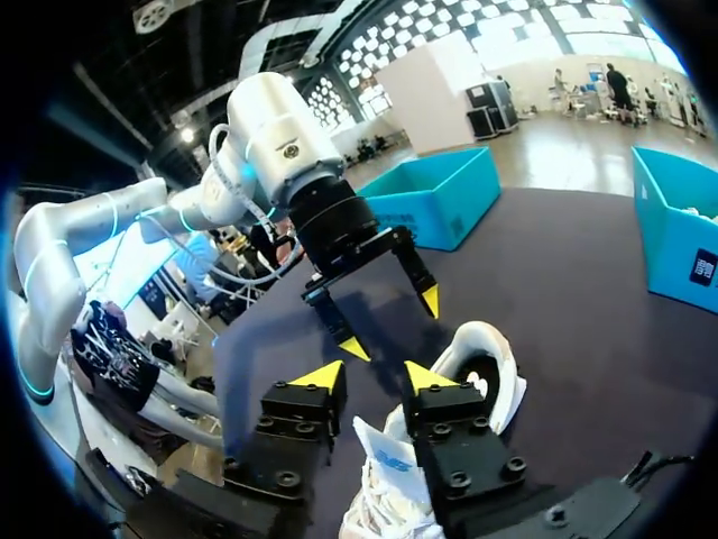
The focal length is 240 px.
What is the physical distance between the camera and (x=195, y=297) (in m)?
3.303

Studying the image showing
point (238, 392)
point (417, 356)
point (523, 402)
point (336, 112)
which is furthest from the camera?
point (336, 112)

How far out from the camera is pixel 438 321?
0.361m

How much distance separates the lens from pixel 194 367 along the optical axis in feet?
8.282

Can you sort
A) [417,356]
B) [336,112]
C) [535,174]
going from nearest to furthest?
1. [417,356]
2. [535,174]
3. [336,112]

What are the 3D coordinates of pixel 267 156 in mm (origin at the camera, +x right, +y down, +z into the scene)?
(-107, -119, 197)

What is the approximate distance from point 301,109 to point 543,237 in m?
0.461

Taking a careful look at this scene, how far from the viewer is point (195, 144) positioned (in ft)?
14.945

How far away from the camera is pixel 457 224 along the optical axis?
472mm

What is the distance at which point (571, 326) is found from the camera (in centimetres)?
22.9

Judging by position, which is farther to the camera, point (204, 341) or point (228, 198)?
point (204, 341)

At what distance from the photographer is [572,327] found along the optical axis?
227mm

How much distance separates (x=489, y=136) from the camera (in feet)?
14.211

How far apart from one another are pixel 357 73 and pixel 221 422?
7.768 metres

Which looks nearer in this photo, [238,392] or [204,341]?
[238,392]

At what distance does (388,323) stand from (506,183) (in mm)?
2774

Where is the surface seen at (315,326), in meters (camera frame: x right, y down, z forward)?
(-0.132, 0.112, 0.509)

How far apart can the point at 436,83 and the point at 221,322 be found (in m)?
6.661

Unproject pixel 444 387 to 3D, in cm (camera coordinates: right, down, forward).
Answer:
(2.8, 4.5, 8.5)

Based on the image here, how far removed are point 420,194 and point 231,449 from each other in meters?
0.636

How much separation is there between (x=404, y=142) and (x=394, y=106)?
1159 mm

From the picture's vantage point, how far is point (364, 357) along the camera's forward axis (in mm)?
248

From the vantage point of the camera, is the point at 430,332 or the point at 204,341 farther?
the point at 204,341
